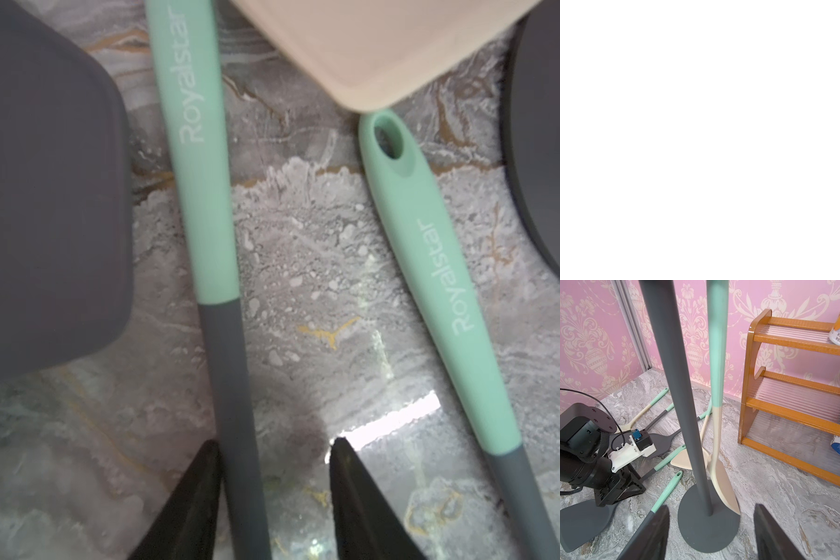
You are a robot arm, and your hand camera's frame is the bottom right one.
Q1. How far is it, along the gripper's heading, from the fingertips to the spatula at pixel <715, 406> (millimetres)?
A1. about 84 mm

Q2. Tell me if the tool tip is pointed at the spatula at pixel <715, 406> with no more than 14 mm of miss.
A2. no

